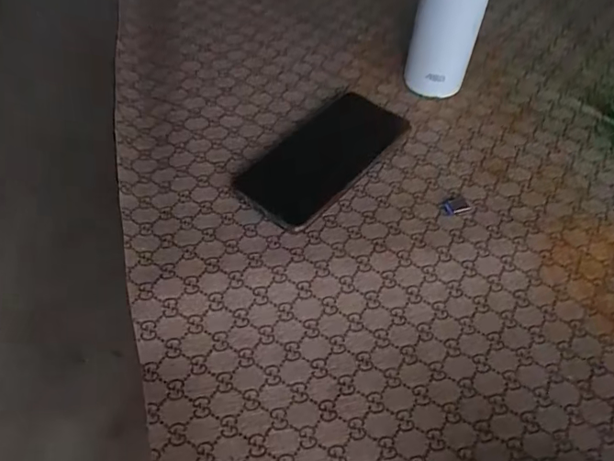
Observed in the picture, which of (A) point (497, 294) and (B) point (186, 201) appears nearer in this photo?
(A) point (497, 294)

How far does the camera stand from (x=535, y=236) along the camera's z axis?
1.394 ft

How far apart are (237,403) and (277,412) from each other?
2.8cm

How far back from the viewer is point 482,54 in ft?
1.882

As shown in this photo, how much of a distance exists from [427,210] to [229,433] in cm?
23.6

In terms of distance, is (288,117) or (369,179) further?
(288,117)

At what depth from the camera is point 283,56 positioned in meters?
0.606

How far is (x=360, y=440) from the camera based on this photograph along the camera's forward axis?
341 mm

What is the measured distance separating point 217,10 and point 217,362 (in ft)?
1.843

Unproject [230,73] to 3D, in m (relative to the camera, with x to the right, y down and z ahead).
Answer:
(-0.088, -0.182, 0.606)

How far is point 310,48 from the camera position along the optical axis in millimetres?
619

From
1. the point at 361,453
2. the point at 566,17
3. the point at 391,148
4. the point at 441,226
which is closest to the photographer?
the point at 361,453

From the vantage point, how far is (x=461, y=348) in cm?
37.9

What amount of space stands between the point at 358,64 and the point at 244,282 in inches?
12.22

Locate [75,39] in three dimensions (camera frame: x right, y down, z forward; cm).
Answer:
(-23.2, -19.1, 52.7)

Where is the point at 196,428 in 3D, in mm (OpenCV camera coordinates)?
(-72, 129, 341)

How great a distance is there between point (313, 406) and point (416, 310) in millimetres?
105

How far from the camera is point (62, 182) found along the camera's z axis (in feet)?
4.441

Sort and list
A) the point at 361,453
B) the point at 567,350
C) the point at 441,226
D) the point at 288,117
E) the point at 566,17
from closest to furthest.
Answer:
the point at 361,453 < the point at 567,350 < the point at 441,226 < the point at 288,117 < the point at 566,17

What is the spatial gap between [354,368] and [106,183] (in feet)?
3.633

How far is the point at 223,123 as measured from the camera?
0.527 metres

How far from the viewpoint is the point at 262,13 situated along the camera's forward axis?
2.410ft

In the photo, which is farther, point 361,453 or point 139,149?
point 139,149
